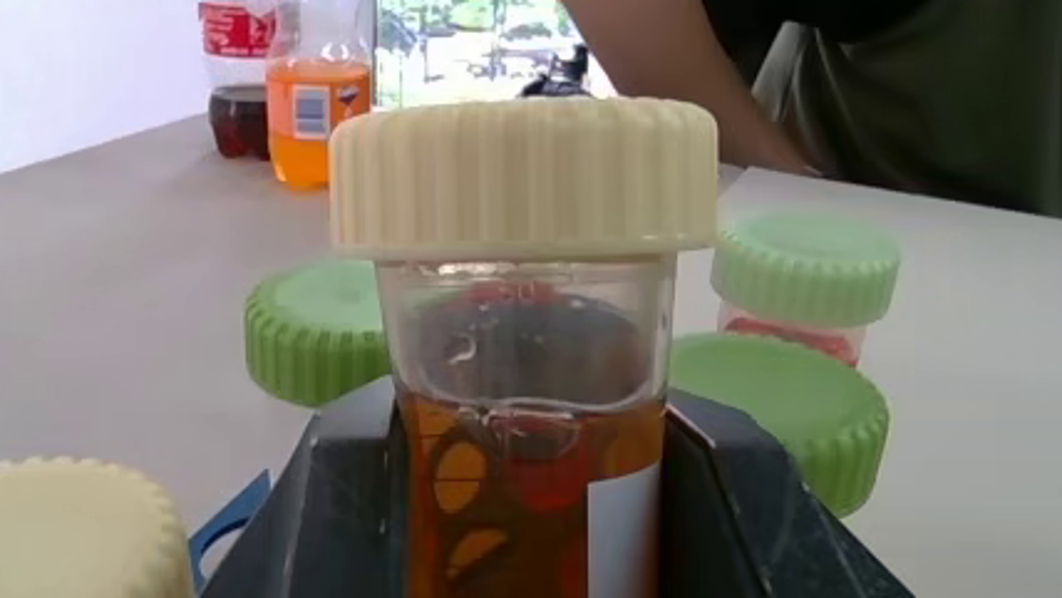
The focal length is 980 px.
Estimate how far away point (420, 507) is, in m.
0.08
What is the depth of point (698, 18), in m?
0.75
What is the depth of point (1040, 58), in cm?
69.6
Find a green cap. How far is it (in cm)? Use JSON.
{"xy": [812, 403], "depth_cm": 14.5}
